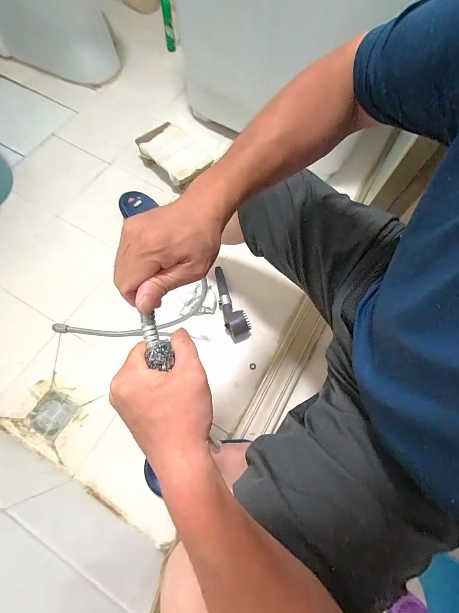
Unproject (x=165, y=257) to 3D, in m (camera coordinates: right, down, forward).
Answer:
(-0.057, -0.043, 0.254)

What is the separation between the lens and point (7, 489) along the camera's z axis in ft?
2.060

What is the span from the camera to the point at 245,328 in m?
0.829

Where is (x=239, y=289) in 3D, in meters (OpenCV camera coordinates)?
(0.031, -0.054, 0.901)

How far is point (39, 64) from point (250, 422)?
163.4cm

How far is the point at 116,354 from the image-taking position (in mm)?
828

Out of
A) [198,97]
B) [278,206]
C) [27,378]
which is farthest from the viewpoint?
[198,97]

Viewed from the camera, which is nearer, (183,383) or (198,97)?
(183,383)

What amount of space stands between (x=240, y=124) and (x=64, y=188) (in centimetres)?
71.9

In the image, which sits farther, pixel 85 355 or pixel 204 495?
pixel 85 355

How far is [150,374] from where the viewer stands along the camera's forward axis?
0.793 feet

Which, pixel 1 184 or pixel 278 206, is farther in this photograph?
pixel 1 184

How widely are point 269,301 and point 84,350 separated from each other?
566 millimetres

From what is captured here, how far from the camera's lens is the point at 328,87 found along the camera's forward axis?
0.975ft

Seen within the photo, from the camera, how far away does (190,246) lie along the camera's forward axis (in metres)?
0.263

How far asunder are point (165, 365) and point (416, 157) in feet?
1.943

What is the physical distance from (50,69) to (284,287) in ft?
4.475

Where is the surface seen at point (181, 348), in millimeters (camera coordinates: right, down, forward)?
(-45, 38, 263)

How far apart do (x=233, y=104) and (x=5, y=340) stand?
1099mm

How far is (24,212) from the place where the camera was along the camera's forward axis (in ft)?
3.253

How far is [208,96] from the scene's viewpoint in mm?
1061

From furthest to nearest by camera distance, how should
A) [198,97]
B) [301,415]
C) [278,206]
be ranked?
[198,97] → [278,206] → [301,415]

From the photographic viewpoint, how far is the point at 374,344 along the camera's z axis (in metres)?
0.366
